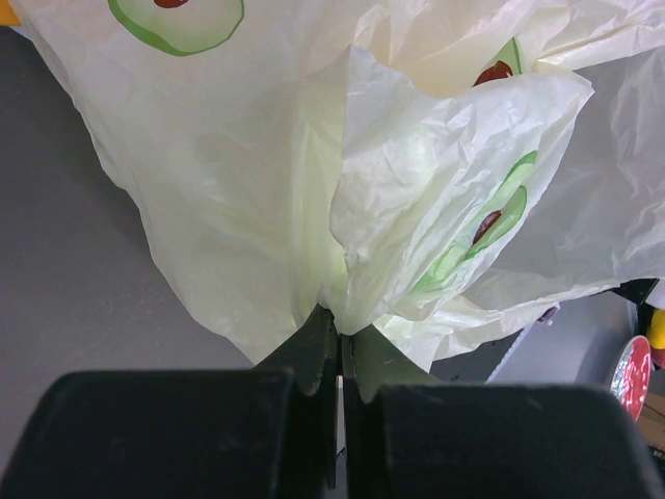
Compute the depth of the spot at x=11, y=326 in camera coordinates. It's about 22.7 cm away.
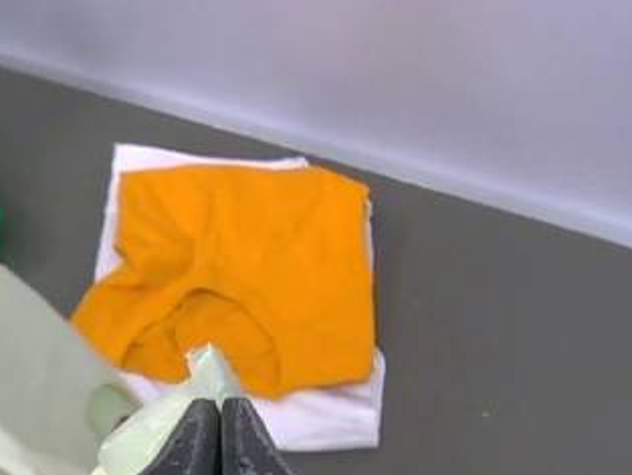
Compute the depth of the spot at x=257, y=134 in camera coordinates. It's about 86.6 cm away.
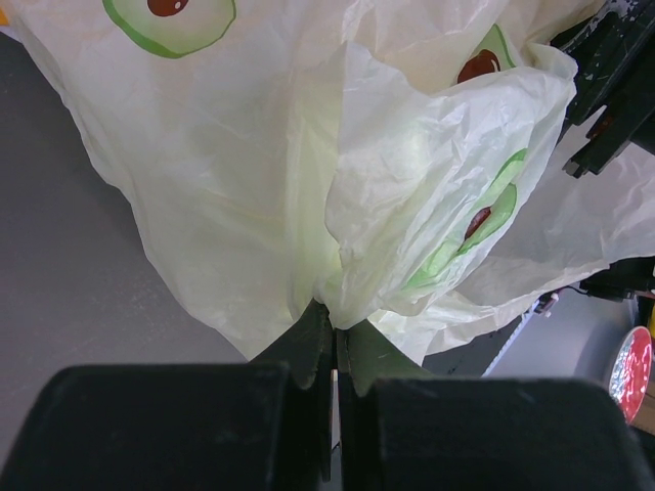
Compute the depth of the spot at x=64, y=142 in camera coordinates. It's about 22.4 cm away.
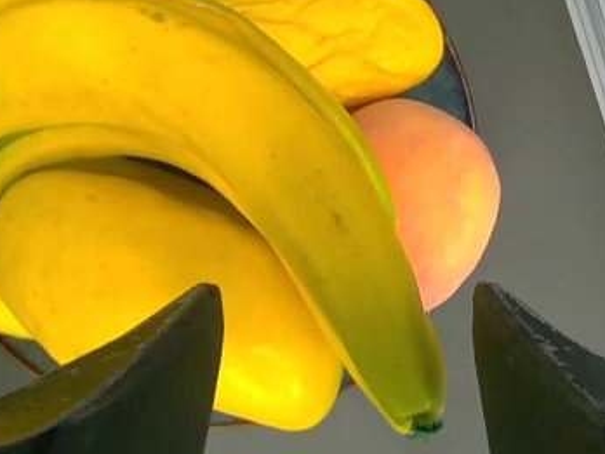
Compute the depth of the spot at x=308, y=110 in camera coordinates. It's about 15.8 cm away.
